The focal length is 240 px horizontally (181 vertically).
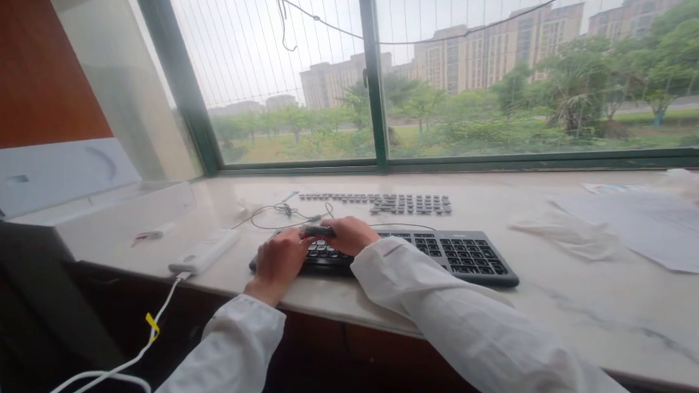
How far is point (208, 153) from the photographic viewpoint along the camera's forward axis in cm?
119.4

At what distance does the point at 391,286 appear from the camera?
1.131 feet

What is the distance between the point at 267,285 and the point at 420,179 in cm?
69.0

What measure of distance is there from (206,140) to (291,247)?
1.128m

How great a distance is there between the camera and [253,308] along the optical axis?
1.117 ft

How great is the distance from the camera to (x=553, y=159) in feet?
3.006

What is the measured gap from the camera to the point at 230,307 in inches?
13.32

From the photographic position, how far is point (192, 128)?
3.674 feet

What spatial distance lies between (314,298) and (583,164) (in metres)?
1.027

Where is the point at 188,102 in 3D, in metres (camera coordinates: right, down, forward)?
(-0.803, -0.612, 1.044)

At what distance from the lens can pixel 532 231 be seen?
513mm

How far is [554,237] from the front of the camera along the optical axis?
1.602 ft

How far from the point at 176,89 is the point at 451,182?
132.9 cm

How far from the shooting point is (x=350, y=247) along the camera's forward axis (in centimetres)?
42.2

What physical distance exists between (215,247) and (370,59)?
89.2cm

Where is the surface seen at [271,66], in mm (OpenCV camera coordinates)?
(-1128, -2486, 3069)

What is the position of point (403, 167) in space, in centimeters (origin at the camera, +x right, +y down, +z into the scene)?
(21.8, -16.0, 98.9)
